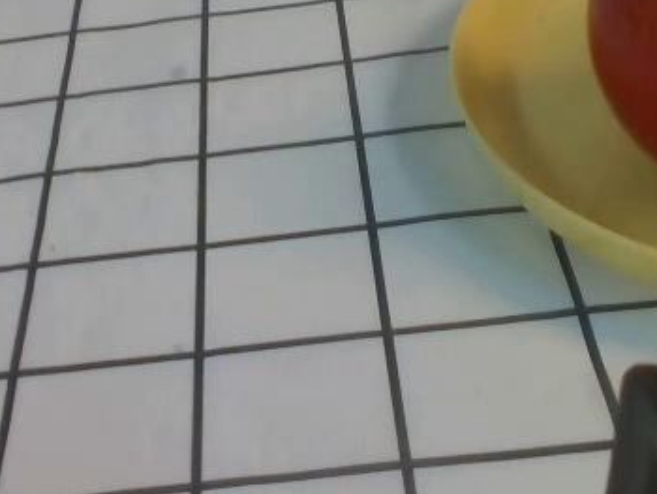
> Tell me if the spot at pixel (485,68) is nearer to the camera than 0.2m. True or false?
False.
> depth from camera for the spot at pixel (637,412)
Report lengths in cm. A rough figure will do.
About 10cm.
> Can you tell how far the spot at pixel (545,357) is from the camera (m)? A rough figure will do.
0.28m or so.
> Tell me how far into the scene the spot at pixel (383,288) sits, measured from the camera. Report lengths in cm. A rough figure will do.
Maybe 30cm.
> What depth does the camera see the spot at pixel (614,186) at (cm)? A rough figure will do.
Approximately 32cm.
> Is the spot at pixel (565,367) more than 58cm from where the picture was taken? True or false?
False.
